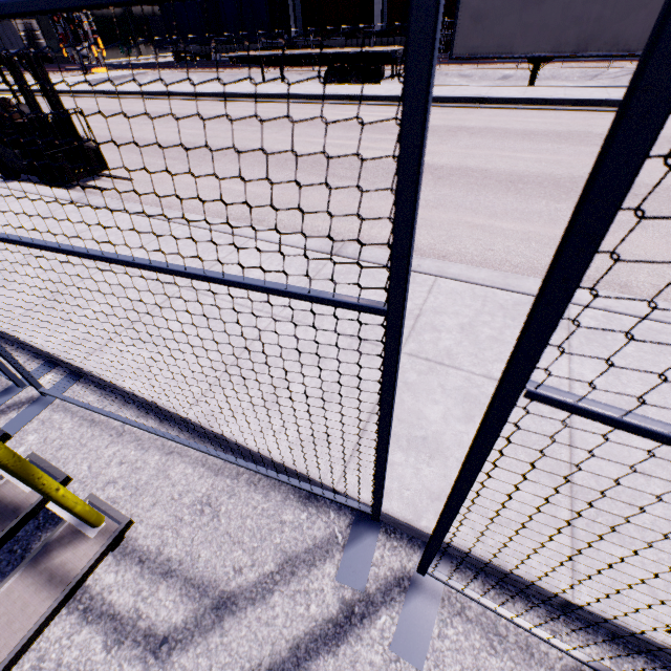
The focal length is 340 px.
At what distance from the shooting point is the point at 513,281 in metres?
3.47

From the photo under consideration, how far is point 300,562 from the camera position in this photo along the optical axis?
1.88 meters

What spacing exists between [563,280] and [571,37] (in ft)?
60.6

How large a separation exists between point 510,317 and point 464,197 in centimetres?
364

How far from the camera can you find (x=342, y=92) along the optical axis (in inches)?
548

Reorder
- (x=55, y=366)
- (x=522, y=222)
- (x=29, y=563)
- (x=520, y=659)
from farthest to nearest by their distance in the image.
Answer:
(x=522, y=222)
(x=55, y=366)
(x=29, y=563)
(x=520, y=659)

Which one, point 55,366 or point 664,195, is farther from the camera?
point 664,195

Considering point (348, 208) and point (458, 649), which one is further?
point (348, 208)

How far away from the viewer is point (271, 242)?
173 inches

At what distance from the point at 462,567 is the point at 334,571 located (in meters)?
0.70

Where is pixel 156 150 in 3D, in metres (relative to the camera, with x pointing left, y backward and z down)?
(4.97, -9.34, -5.15)

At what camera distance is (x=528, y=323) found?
24.2 inches

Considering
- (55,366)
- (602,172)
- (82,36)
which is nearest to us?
(602,172)

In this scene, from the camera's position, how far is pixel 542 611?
1675 millimetres

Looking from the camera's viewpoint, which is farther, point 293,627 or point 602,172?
point 293,627

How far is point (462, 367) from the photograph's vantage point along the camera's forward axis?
2678 mm

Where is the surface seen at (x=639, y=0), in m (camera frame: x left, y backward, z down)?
(-10.30, -11.38, -11.37)

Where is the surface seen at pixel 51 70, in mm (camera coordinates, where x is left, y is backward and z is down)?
(28212, -33375, -26335)

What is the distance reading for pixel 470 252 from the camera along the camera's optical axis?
14.8 ft

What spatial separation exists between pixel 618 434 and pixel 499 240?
3.22m

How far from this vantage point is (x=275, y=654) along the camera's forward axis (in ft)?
5.26

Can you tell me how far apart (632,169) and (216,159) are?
957cm

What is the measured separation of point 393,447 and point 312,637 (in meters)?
1.06
